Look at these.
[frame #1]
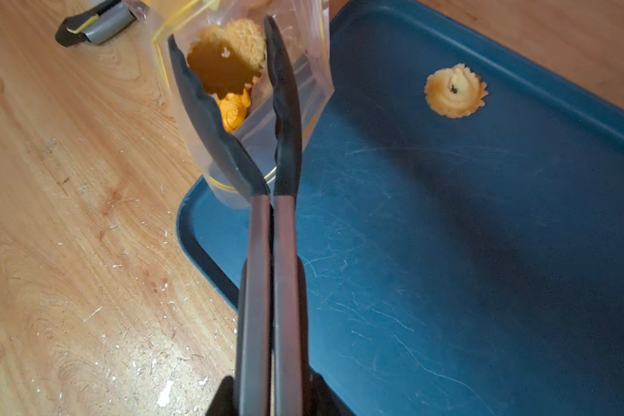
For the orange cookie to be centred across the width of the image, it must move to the left.
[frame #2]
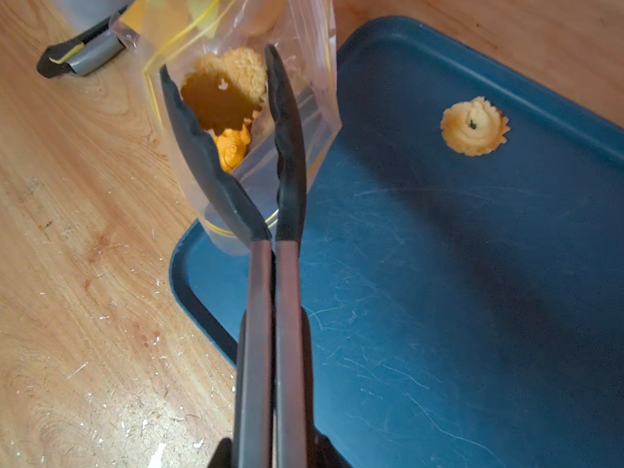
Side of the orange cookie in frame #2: right.
